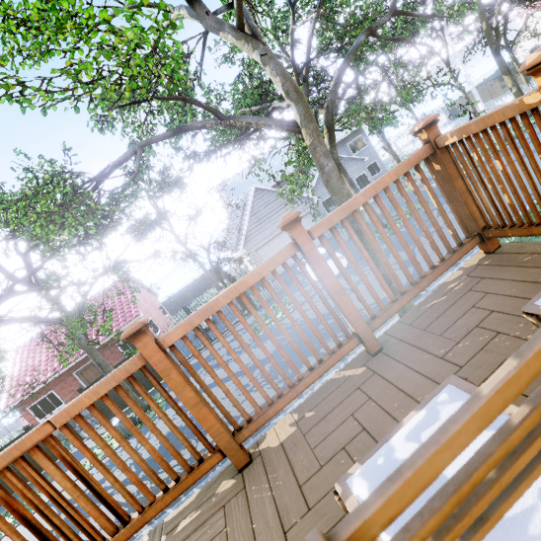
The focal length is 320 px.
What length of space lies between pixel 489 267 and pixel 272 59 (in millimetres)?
6639

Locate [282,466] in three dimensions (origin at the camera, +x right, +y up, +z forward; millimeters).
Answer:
(73, -1086, 1781)

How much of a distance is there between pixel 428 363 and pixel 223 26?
8165mm

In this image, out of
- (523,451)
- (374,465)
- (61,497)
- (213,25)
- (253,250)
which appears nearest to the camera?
(523,451)

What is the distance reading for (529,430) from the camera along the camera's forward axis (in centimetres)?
38

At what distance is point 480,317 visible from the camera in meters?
1.81

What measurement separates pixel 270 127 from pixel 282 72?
1.17 m

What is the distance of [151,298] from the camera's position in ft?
103

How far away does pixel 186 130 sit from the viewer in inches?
324

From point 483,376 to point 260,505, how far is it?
1.28m

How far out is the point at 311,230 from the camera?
1.98 metres

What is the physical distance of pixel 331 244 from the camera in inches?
871

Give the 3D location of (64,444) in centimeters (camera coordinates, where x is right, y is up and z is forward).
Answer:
(-1260, -1068, 2022)

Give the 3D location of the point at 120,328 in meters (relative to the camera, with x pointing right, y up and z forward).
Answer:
(-10.73, -4.13, 23.34)

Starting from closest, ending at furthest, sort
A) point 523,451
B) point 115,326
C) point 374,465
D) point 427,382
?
point 523,451, point 374,465, point 427,382, point 115,326

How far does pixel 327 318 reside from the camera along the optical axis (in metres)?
13.2

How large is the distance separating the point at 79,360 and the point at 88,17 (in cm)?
2427

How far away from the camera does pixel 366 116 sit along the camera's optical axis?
14.0m

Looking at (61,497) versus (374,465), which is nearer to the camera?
(374,465)

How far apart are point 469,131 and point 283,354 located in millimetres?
1785

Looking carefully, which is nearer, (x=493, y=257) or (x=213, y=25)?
(x=493, y=257)

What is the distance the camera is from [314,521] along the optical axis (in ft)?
4.56
